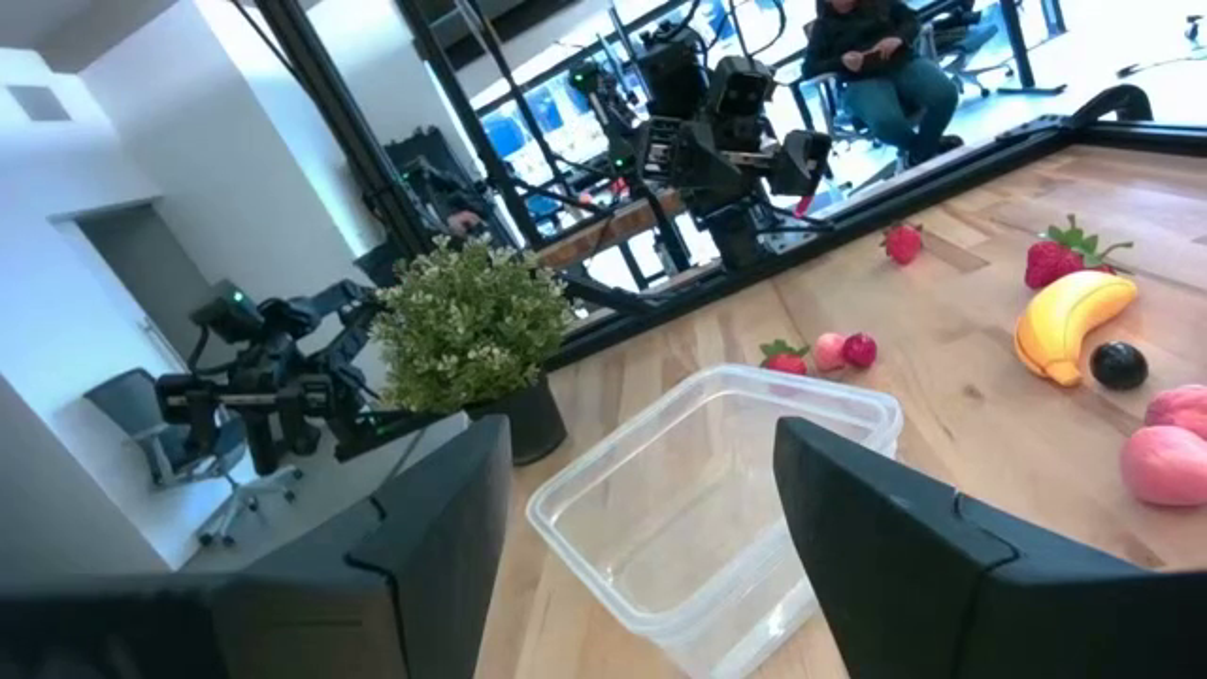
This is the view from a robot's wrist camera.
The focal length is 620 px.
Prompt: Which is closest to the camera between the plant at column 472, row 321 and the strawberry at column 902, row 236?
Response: The plant is the nearer one.

